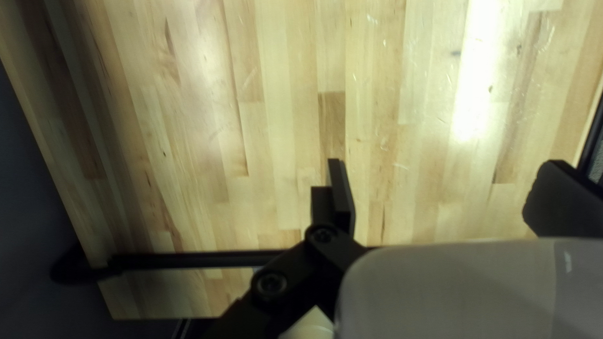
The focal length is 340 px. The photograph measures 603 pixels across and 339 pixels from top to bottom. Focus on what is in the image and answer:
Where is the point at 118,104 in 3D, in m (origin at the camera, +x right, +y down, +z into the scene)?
(-0.245, -0.093, 0.449)

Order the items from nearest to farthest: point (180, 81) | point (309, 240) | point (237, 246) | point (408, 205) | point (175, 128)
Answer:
1. point (309, 240)
2. point (180, 81)
3. point (175, 128)
4. point (408, 205)
5. point (237, 246)

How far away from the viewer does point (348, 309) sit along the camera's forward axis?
7.0 centimetres

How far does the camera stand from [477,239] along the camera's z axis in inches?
20.89

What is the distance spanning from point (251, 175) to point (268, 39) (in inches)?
7.43

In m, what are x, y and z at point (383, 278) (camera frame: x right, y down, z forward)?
(0.018, 0.022, 0.071)

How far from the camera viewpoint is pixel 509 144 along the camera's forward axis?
1.501ft

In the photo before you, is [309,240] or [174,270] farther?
[174,270]

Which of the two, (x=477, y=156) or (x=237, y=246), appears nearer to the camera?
(x=477, y=156)

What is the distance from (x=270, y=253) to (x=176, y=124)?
249mm

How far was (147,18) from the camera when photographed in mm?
400

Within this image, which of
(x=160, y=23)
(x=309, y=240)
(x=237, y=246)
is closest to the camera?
(x=309, y=240)

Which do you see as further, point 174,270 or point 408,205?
point 174,270

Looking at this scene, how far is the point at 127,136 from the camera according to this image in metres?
0.468

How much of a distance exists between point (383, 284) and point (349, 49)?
1.258 feet

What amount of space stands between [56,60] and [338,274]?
494 millimetres

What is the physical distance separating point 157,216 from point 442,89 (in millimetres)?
454

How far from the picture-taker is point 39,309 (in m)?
0.508

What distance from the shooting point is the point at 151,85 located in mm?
436

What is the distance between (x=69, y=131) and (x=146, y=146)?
107 mm

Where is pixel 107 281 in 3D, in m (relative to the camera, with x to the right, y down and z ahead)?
(-0.344, 0.191, 0.592)

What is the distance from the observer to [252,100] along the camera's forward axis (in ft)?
1.446

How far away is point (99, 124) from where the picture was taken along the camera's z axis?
0.462 meters
